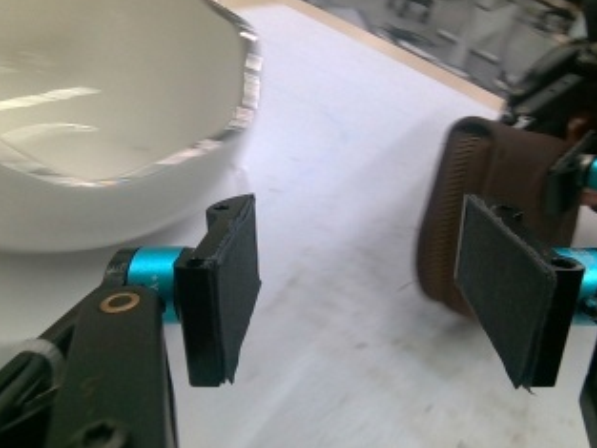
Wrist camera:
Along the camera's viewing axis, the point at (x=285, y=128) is 30 centimeters out.
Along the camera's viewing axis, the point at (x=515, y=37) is 252 centimeters out.
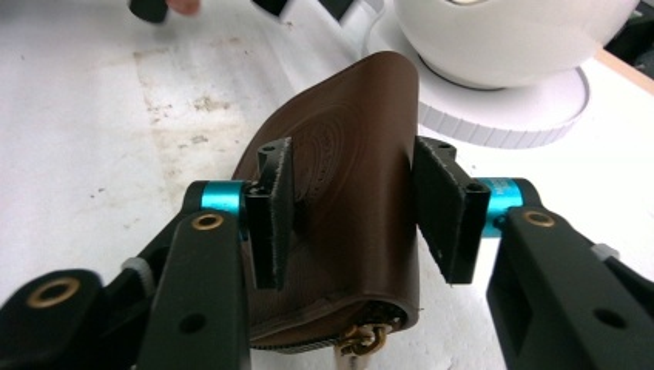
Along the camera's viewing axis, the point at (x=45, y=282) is 6 centimeters out.
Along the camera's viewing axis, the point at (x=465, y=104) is 21 centimeters out.
